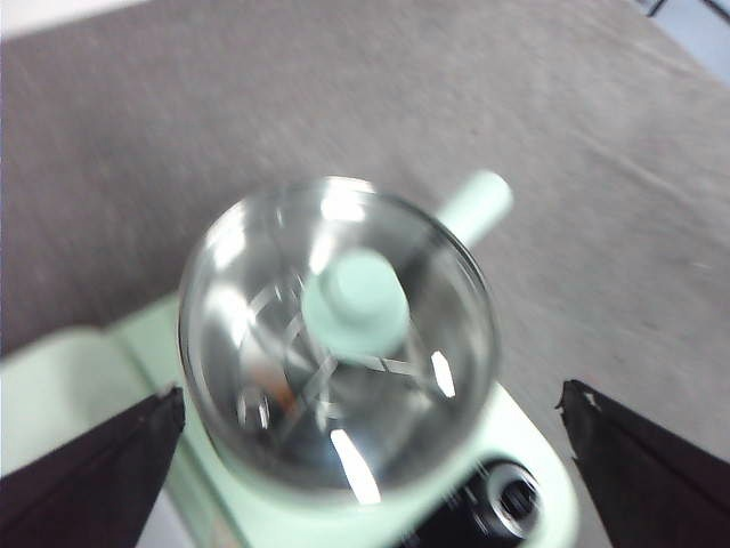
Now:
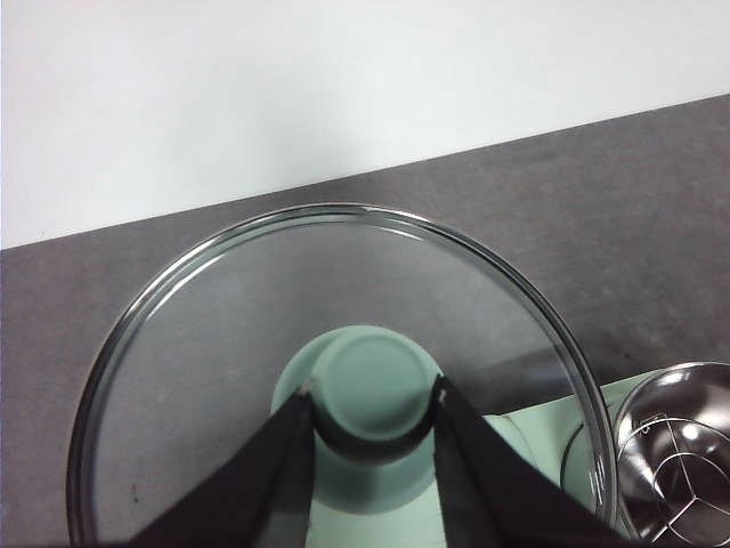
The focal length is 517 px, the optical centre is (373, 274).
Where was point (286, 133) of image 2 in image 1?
out of view
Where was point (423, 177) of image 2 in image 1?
[15, 60]
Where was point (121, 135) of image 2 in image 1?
out of view
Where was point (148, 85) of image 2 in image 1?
out of view
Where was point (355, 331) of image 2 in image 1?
moved
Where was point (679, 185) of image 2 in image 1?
[336, 38]
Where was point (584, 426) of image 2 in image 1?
moved
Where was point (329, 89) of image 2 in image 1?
out of view
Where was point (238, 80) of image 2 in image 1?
out of view
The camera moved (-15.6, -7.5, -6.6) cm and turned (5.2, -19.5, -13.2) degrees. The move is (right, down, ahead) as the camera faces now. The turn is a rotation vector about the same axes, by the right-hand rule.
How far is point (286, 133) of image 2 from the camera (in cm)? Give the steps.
Match in image 1: out of view, so can't triangulate
Estimated depth ≈ 52.6 cm
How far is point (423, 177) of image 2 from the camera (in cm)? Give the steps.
Match in image 1: (15, 60)
Lens distortion: small
With the camera's turn undone = (15, 60) rotated by (-5.2, 19.5, 13.2) degrees = (280, 93)
Disparity in x = 280 - 423 = -143 px
Pixels from centre = 280 - 373 = -93 px
Depth = (focal length * move right - pixels from centre * move ahead) / disparity = (517 * (-15.6) - (-93) * (-6.6)) / (-143) = (-8065.2 - 613.8) / (-143) = -8679 / (-143) = 60.7 cm
